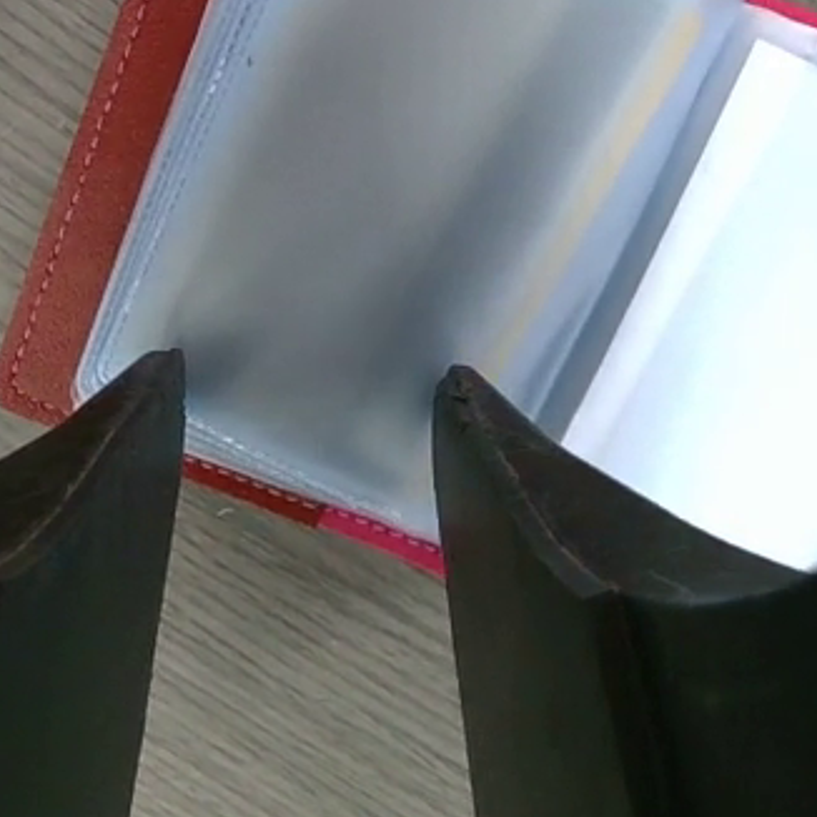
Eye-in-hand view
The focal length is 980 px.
After a 0.02 meters push forward along its pointing axis, is the end effector still shy of the red folding card holder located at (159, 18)? Reply YES or NO.

YES

If you want to line up with the red folding card holder, is it a left or a right move?

left

